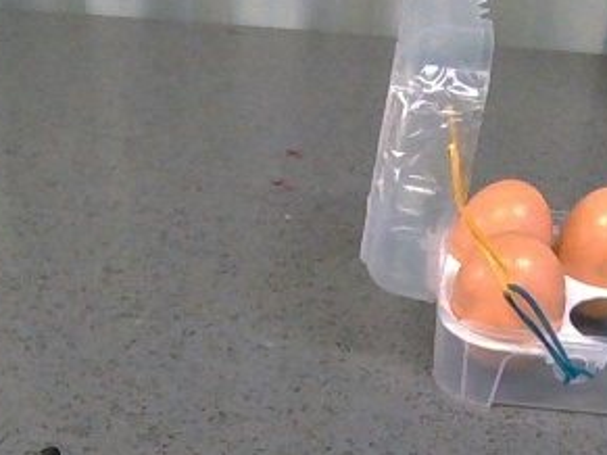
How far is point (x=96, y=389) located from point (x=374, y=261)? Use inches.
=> 4.6
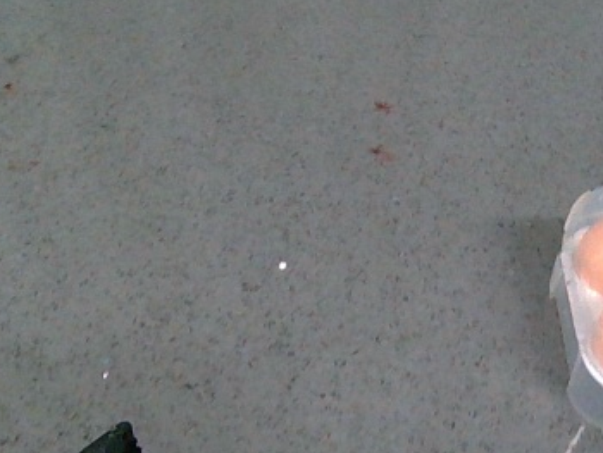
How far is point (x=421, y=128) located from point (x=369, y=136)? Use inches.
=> 1.3
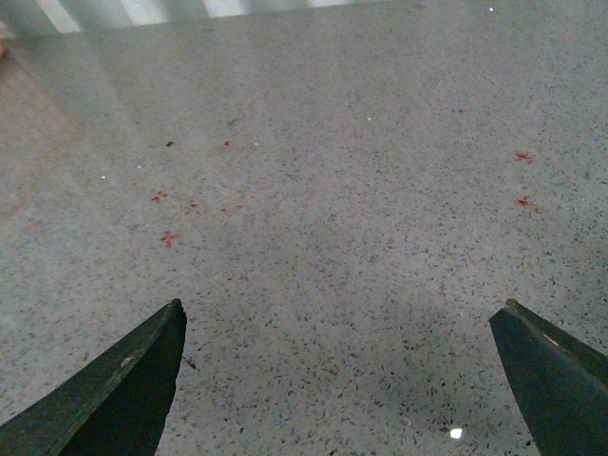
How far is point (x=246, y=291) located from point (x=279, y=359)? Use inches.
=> 2.1
